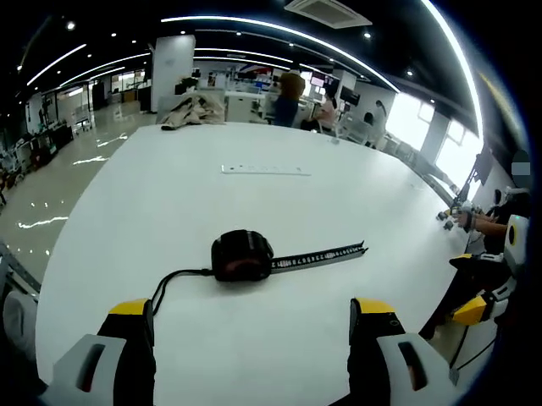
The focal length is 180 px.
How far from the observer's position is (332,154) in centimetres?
83.0

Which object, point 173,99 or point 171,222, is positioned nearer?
point 171,222

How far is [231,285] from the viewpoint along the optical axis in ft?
0.86

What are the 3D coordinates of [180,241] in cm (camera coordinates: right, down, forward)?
(-14.3, 4.8, 30.3)

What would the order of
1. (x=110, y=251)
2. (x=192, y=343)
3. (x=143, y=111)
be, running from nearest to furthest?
(x=192, y=343)
(x=110, y=251)
(x=143, y=111)

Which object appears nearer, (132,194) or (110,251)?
(110,251)

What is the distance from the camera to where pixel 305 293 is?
270mm

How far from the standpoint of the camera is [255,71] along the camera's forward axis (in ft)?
14.72

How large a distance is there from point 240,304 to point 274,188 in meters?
0.32

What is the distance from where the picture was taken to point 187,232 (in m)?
0.32

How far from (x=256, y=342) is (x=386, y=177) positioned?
101.7cm

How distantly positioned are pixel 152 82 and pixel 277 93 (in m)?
3.84

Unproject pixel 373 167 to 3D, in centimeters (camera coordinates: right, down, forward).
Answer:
(65.5, -27.2, 85.7)

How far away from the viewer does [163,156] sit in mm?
525

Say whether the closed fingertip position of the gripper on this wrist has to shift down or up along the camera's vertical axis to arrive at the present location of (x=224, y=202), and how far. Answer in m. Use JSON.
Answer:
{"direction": "up", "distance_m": 0.087}

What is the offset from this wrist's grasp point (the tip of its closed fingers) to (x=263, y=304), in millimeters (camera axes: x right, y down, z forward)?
(3, 76, 132)

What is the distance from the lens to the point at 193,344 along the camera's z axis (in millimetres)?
182

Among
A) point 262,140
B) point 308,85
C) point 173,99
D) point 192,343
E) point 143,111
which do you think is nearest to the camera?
point 192,343

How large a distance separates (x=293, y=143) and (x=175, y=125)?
59.6cm

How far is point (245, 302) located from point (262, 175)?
1.225 ft

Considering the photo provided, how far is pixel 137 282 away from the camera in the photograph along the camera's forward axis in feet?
0.74

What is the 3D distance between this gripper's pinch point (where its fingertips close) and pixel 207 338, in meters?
0.15

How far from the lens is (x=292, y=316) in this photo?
237 millimetres

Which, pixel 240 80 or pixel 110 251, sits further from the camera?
pixel 240 80

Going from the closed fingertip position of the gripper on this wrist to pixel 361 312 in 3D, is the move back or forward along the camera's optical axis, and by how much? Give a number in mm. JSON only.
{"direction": "back", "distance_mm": 38}

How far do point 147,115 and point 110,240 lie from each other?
5228 mm

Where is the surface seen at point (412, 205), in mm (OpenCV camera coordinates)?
(736, -44, 631)
